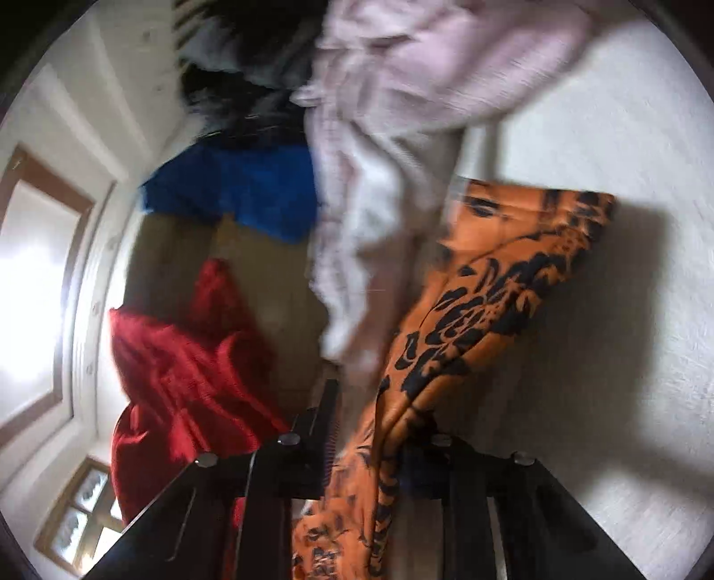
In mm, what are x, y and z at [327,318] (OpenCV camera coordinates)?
(-33, 4, 269)

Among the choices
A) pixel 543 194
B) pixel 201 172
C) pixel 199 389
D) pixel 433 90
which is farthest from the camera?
pixel 201 172

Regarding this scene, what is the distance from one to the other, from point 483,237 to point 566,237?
0.042 metres

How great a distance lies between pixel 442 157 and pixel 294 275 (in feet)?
0.628

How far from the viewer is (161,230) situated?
37.5cm

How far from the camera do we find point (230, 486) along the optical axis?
0.198 feet

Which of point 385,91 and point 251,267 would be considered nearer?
point 385,91

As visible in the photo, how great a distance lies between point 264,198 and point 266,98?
169 millimetres

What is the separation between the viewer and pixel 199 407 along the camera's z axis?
0.892 ft

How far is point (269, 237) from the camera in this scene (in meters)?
0.302

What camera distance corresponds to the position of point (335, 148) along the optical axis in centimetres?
21.6

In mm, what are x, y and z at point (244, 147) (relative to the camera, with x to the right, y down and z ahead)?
(-186, -267, 349)

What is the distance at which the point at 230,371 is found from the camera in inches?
8.81

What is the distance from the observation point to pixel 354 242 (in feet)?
0.629

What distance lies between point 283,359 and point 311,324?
0.046 meters

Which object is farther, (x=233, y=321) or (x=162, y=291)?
(x=162, y=291)

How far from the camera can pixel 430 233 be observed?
6.81 inches

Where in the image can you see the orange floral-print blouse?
(482,312)
